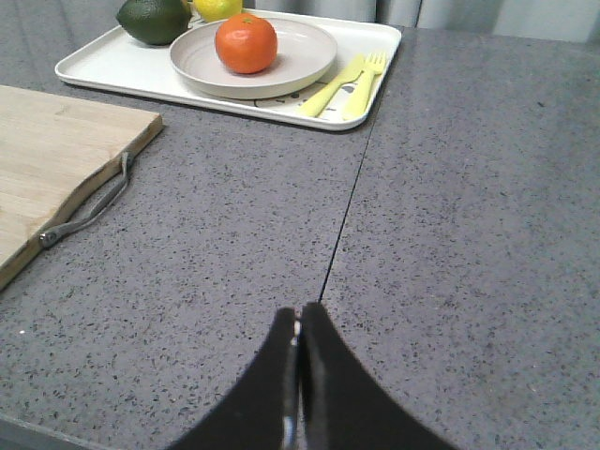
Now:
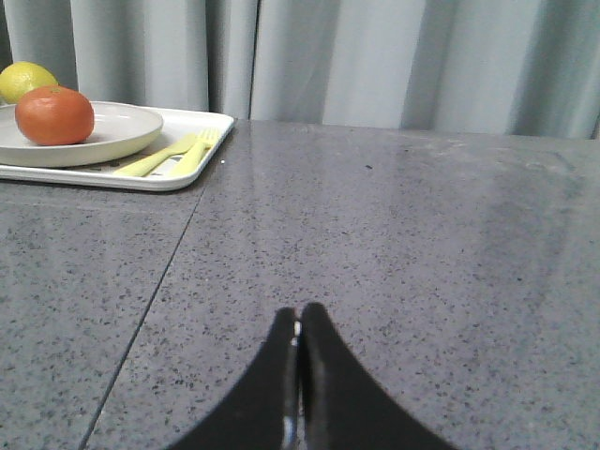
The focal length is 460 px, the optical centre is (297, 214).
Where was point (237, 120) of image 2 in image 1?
[404, 30]
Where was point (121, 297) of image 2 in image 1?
[313, 243]
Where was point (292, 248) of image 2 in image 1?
[451, 208]
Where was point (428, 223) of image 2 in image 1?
[593, 189]
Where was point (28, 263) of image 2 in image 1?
[245, 202]
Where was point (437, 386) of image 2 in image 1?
[562, 366]
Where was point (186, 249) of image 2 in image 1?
[358, 200]
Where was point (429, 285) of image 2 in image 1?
[578, 265]
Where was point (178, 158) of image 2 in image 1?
[349, 89]
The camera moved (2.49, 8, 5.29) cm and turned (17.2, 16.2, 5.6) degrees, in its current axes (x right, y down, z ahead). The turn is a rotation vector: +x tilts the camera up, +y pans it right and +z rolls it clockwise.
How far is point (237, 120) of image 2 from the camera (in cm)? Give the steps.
Same point in image 1: (404, 30)
Lens distortion: small
Corrected for the turn = (404, 30) rotated by (-17.2, -16.2, -5.6) degrees = (258, 177)
Parallax in y = 177 − 120 = 57 px
Pixels from centre = 177 − 214 = -37 px
Depth = (focal length × move down − pixels from centre × move ahead) / parallax = (460 × 8 − (-37) × 5.29) / 57 = (3680 − (-195.73)) / 57 = 3875.73 / 57 = 68.0 cm
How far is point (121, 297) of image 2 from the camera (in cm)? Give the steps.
Same point in image 1: (313, 243)
Lens distortion: small
Corrected for the turn = (313, 243) rotated by (-17.2, -16.2, -5.6) degrees = (187, 398)
Parallax in y = 398 − 297 = 101 px
Pixels from centre = 398 − 214 = 184 px
Depth = (focal length × move down − pixels from centre × move ahead) / parallax = (460 × 8 − 184 × 5.29) / 101 = (3680 − 973.36) / 101 = 2706.64 / 101 = 26.8 cm
